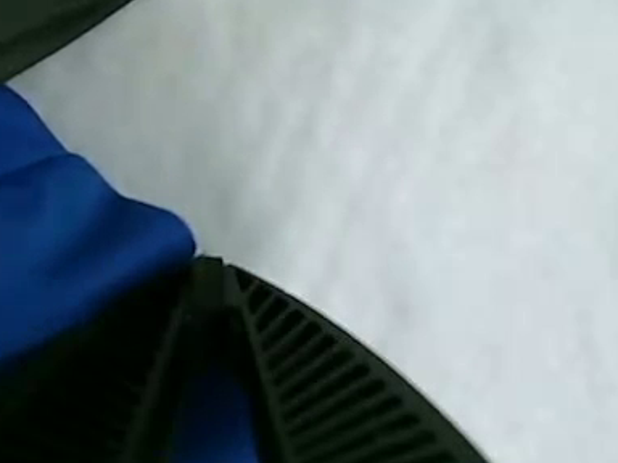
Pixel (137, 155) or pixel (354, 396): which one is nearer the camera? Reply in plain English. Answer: Pixel (354, 396) is closest.
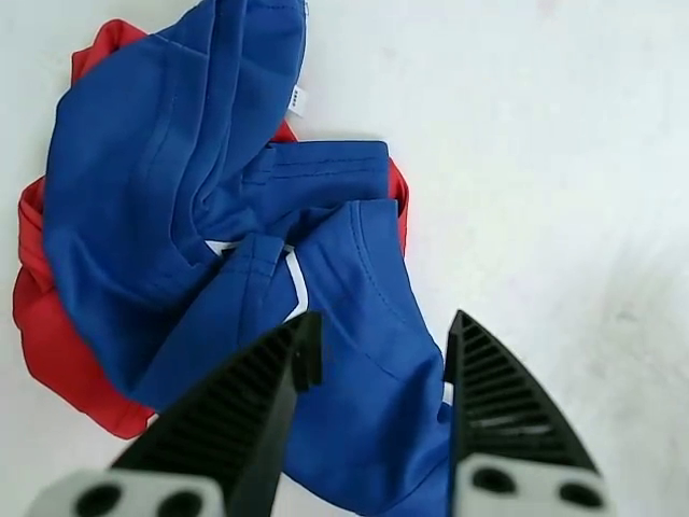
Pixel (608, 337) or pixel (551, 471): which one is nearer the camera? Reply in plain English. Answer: Pixel (551, 471) is closest.
